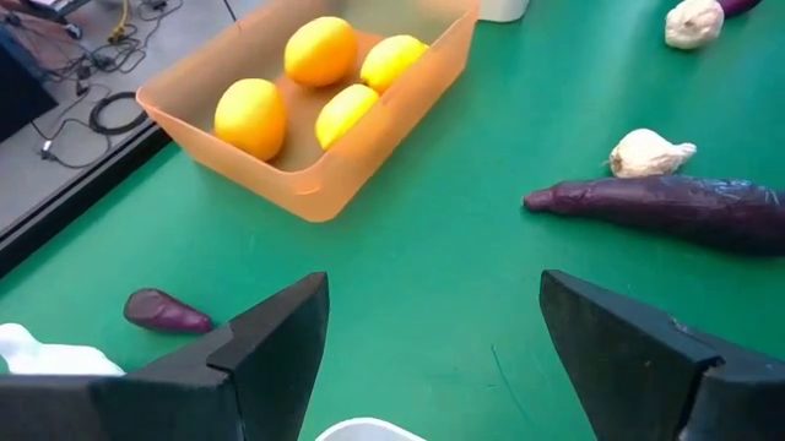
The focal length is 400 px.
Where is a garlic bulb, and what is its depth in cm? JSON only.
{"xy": [644, 157], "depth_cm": 27.0}
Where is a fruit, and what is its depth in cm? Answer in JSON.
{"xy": [320, 53], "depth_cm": 36.6}
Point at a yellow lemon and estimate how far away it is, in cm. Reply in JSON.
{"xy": [341, 112], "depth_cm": 31.0}
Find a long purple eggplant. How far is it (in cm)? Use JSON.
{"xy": [724, 213], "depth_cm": 23.6}
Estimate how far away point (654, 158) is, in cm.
26.8
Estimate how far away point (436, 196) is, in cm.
30.8
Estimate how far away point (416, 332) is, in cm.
24.6
